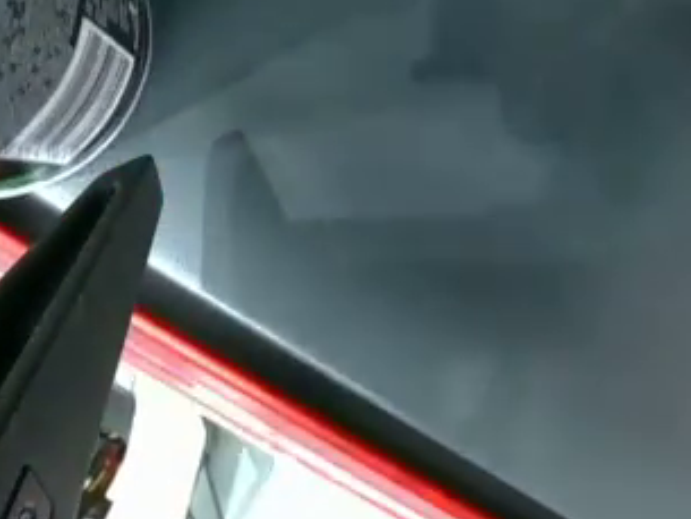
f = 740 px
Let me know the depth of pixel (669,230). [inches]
It's roughly 7 in from the lens.

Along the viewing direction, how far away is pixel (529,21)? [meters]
Close to 0.17 m.

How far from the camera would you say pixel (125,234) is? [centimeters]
Maybe 11 cm.

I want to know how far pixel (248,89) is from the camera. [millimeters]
I'd estimate 166 mm.

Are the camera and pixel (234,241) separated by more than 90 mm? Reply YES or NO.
YES.

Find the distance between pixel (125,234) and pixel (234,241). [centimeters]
About 5 cm apart.

